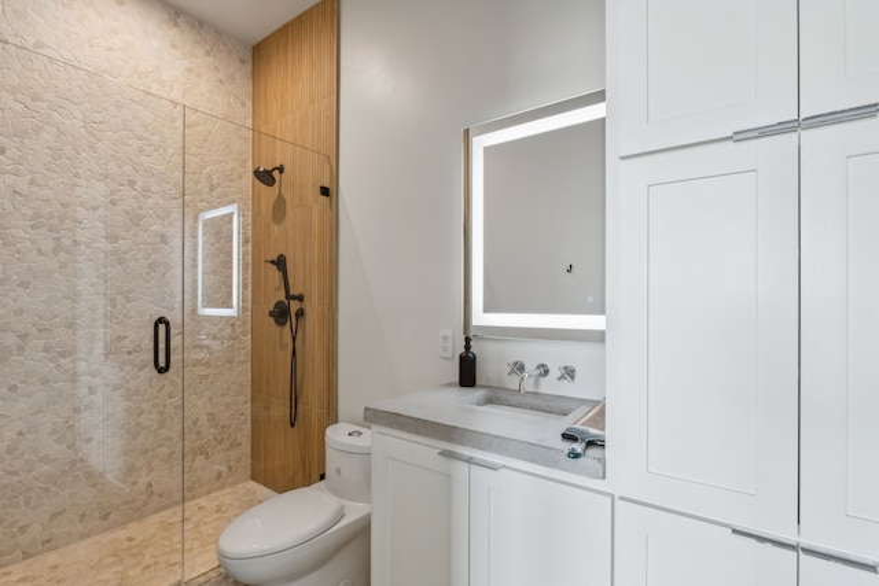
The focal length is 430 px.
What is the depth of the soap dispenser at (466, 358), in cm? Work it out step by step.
Opposite edges: (467, 335), (467, 387)
Real size: about 20.3 cm
Apparent size = 387 - 335 = 52 px
Distance from the camera = focal length * real size / apparent size = 430 * 20.3 / 52 = 167.9 cm
